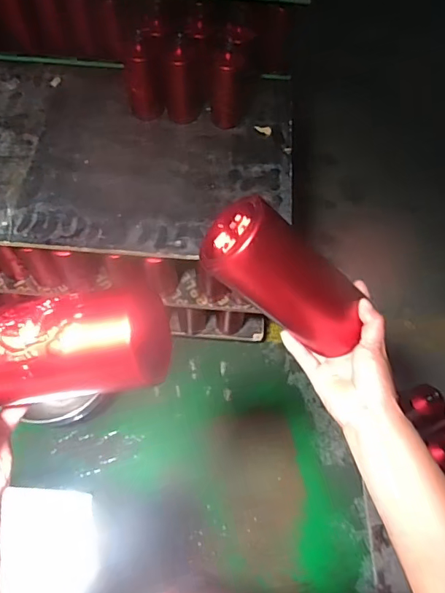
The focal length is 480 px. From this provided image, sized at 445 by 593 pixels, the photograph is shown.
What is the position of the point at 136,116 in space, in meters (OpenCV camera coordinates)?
(-0.222, -0.465, 1.230)

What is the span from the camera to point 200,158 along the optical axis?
116.0 centimetres

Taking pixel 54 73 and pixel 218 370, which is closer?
pixel 54 73

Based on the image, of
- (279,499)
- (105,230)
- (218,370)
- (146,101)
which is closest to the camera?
(105,230)

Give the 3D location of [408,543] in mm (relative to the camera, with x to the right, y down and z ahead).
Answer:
(160, 213, 409)

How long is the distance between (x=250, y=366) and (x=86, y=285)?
0.618 meters

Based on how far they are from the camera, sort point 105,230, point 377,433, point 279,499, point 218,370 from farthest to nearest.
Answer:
point 218,370, point 279,499, point 105,230, point 377,433

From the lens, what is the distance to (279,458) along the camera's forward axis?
136.0 centimetres

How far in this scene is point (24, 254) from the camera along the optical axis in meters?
1.188

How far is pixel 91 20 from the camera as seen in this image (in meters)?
1.238

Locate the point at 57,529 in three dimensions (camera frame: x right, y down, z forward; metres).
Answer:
(-0.230, 0.325, 0.663)

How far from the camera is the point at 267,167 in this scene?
1.161 metres

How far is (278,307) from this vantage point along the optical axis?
0.470 m

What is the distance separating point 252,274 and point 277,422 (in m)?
1.089

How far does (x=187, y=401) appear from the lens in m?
1.660

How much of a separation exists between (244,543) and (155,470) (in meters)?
0.314

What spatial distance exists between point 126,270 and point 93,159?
28.6 centimetres

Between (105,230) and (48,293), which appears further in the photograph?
(48,293)

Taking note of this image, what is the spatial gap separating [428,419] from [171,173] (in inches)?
34.19

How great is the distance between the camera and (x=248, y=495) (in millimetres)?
1324

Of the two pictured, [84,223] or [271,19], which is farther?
[271,19]

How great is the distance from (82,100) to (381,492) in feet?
3.907

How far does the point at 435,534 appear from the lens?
0.395 m
